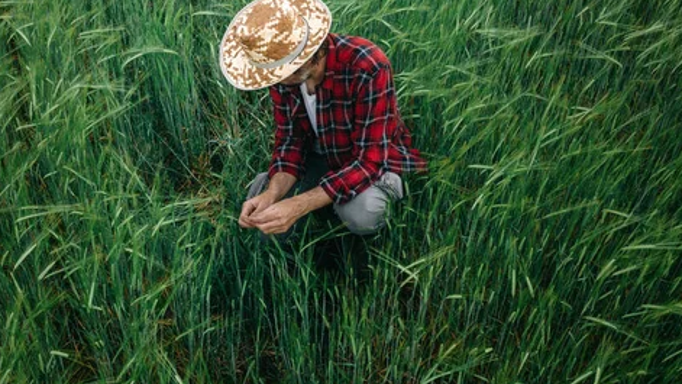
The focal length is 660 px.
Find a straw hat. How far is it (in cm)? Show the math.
Location: (272, 38)
Opposite edges: (223, 74), (322, 2)
Size in the image = √((322 - 223)² + (74 - 2)²) = 122 px
Physical size ≈ 35.3 cm
Depth = focal length × physical size / size in the image = 660 × 35.3 / 122 = 191.0 cm
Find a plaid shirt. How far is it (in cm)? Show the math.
Location: (345, 122)
Opposite edges: (336, 203), (355, 38)
Size in the image = √((355 - 336)² + (203 - 38)²) = 166 px
Physical size ≈ 51.3 cm
Depth = focal length × physical size / size in the image = 660 × 51.3 / 166 = 204.0 cm
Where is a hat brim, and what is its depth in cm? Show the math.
Location: (272, 76)
Opposite edges: (225, 76), (327, 7)
Size in the image = √((327 - 225)² + (76 - 7)²) = 123 px
Physical size ≈ 36.5 cm
Depth = focal length × physical size / size in the image = 660 × 36.5 / 123 = 195.9 cm
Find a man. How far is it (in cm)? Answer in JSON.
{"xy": [319, 116], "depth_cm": 213.2}
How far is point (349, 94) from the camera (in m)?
2.045
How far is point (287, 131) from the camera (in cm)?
221.0
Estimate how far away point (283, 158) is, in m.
2.180
